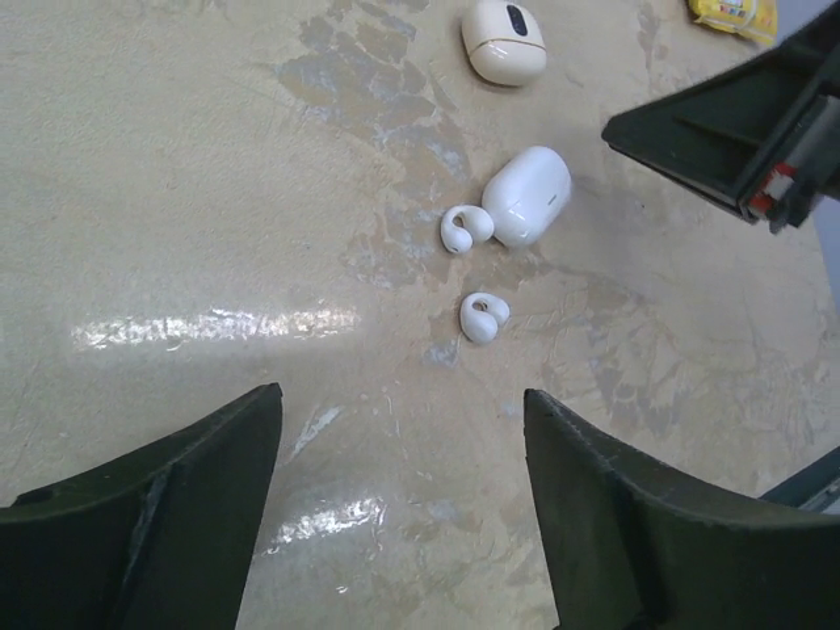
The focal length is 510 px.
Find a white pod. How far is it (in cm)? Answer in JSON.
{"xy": [486, 311], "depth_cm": 25.1}
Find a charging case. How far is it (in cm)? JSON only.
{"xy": [503, 38], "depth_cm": 27.1}
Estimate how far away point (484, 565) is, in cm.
23.1
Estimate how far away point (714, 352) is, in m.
0.388
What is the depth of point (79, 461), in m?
0.153
